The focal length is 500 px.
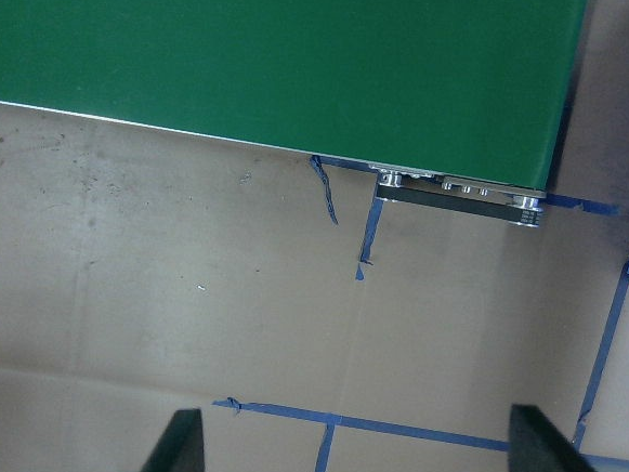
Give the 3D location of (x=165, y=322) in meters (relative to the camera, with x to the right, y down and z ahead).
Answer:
(-0.137, 0.079, 0.462)

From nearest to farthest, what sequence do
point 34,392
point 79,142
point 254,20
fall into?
point 254,20, point 79,142, point 34,392

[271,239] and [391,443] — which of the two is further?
[391,443]

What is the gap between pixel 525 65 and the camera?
1.192 ft

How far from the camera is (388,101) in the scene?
366mm

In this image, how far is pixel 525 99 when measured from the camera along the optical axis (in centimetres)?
36.7

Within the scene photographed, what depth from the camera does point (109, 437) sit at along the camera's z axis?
1.571ft

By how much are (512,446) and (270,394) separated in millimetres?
357

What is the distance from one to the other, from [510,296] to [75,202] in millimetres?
400

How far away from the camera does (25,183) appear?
44.1 centimetres

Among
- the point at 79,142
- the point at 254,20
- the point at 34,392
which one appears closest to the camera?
the point at 254,20

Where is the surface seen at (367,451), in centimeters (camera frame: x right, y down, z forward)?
(5.1, 20.8, 48.3)

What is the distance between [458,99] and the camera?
366 millimetres

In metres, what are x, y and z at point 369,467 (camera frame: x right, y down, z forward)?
(0.053, 0.223, 0.486)

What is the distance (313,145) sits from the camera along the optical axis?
36.9 centimetres

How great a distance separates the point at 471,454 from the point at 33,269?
0.445 metres

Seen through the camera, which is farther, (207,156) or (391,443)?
(391,443)

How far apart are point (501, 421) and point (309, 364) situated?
19.3 cm

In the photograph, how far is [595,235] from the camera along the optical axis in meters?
0.454

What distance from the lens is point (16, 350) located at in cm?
46.4

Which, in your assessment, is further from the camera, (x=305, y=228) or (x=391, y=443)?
(x=391, y=443)

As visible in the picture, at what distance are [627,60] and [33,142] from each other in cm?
51.7

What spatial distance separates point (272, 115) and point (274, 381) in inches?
9.76
